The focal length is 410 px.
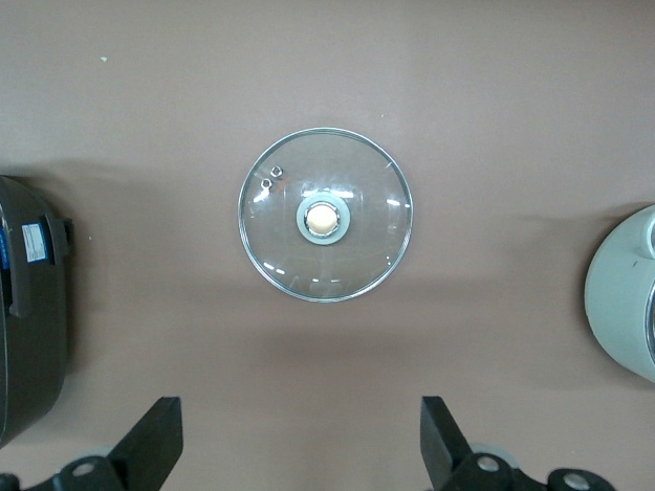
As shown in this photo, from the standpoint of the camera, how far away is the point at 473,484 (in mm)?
96

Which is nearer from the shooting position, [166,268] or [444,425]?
[444,425]

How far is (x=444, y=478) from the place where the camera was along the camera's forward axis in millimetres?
118

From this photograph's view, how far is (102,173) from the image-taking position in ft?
1.852

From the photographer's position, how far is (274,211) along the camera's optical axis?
0.565m

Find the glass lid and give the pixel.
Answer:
[325,230]

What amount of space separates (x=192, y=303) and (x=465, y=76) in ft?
1.604

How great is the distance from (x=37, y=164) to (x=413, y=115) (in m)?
0.525

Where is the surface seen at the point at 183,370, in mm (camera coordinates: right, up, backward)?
(-212, -184, -594)

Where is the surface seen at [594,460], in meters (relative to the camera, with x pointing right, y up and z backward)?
(0.400, -0.322, -0.596)

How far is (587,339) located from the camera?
576mm

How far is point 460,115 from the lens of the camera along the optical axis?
544 mm

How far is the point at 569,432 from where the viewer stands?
59.2 centimetres

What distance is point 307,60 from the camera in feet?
1.775

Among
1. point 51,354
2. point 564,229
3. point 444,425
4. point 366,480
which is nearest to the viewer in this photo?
point 444,425

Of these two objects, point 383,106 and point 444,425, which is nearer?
point 444,425

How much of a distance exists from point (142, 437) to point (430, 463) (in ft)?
0.300

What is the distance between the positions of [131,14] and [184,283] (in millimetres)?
368
